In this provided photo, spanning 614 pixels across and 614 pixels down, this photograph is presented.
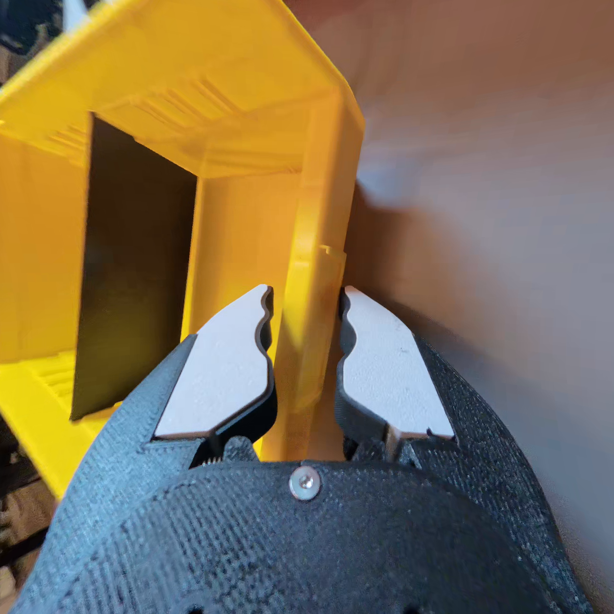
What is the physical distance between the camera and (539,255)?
0.368 ft

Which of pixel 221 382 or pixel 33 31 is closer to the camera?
pixel 221 382

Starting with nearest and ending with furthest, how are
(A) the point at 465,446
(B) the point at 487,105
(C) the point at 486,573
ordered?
1. (C) the point at 486,573
2. (A) the point at 465,446
3. (B) the point at 487,105

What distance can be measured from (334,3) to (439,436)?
234 mm

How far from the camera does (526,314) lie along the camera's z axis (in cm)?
11.5

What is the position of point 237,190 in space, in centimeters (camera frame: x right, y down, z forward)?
(-5.2, -8.7, 19.2)

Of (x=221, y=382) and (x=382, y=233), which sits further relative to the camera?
(x=382, y=233)

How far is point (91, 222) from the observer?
15.8 centimetres

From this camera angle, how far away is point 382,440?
2.55 inches

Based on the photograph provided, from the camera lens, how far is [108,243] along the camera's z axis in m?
0.168

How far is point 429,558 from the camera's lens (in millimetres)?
41

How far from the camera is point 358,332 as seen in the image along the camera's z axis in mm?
95

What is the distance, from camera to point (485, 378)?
0.124 metres

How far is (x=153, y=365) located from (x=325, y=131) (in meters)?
0.215

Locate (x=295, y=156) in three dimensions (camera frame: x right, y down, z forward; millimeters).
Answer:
(-7, -87, 149)

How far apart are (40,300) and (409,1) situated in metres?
0.361

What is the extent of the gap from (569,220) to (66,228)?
37.3 cm

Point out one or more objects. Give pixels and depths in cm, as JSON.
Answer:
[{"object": "black divider", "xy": [133, 265], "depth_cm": 18.4}, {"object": "yellow bin", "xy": [199, 99], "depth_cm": 12.3}]
